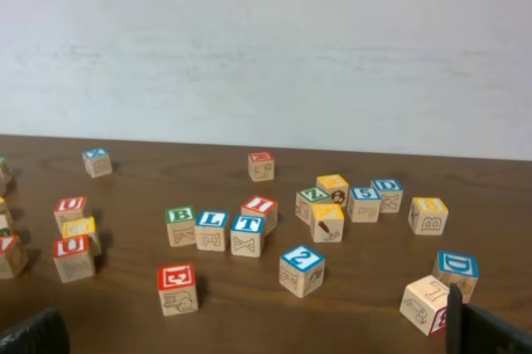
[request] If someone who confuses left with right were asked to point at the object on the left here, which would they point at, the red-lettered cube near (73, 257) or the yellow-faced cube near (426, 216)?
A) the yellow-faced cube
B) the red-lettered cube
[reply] A)
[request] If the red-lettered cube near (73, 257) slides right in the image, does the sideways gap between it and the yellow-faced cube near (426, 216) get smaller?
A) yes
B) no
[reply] A)
